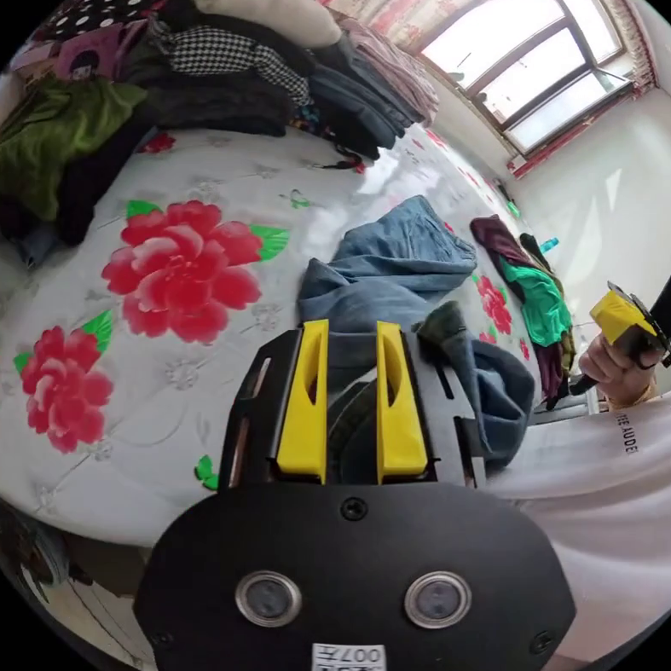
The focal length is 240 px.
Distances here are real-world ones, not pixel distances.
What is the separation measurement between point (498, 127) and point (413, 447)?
289.8cm

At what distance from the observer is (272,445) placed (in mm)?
68

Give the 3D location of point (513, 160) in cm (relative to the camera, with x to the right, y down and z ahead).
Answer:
(179.5, -179.1, 161.1)

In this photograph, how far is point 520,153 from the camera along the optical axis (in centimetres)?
133.0

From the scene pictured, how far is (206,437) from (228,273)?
19.1cm

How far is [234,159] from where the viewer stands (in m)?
0.34

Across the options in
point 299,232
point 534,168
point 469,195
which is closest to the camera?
point 299,232

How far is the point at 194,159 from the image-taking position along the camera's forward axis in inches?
11.88

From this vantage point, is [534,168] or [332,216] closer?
[332,216]

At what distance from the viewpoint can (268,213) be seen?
341 millimetres

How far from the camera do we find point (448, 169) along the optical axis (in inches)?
39.79

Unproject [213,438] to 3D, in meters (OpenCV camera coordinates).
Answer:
(-0.124, 0.103, 0.214)

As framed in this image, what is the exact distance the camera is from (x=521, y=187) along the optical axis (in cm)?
180.6

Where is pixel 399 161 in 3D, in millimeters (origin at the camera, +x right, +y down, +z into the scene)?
(214, -612, 691)

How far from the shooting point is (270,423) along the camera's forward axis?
0.07 m

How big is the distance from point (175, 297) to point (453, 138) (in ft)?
7.80

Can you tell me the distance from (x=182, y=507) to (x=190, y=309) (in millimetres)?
208

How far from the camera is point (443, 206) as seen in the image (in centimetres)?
72.1

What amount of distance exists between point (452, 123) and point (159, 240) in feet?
7.46

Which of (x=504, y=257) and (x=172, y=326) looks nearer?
(x=172, y=326)

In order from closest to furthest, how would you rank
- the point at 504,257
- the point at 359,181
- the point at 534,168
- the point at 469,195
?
the point at 359,181 → the point at 504,257 → the point at 469,195 → the point at 534,168

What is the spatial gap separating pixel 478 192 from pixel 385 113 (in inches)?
43.83

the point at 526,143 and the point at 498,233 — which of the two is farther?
the point at 526,143
